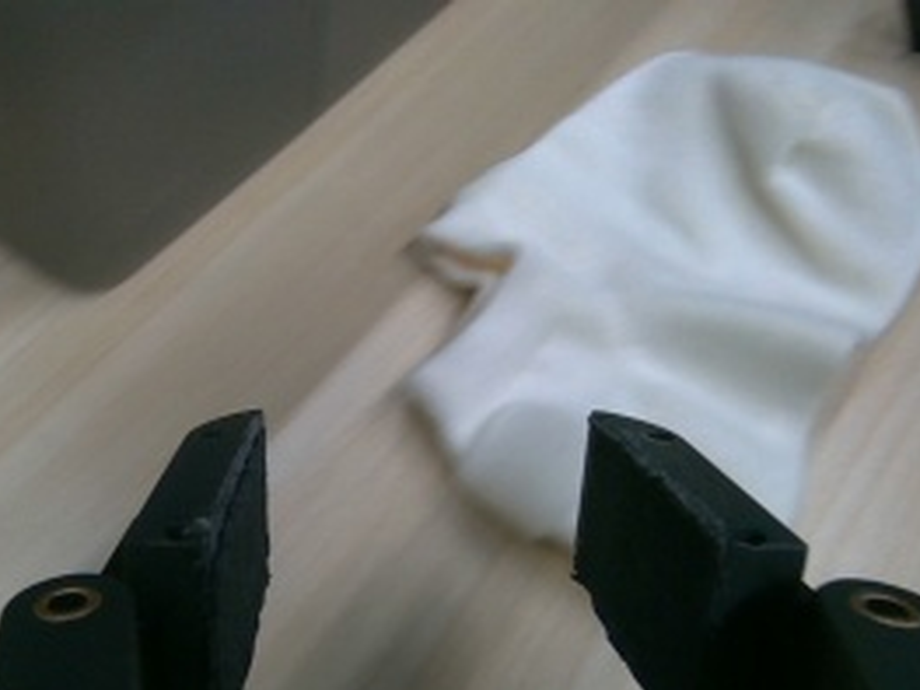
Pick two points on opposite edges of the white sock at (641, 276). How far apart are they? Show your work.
Real size ≈ 8.8 cm
Edges: (471, 186), (839, 380)
Size in the image = sqrt((839 - 471)^2 + (380 - 186)^2) = 416 px
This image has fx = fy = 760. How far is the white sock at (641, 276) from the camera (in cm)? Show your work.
Depth = focal length * real size / size in the image = 760 * 8.8 / 416 = 16.1 cm
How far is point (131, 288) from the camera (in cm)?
15.8
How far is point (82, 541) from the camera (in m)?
0.134
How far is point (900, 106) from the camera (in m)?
0.192
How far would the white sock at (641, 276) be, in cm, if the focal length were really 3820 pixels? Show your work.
Depth = focal length * real size / size in the image = 3820 * 8.8 / 416 = 80.8 cm
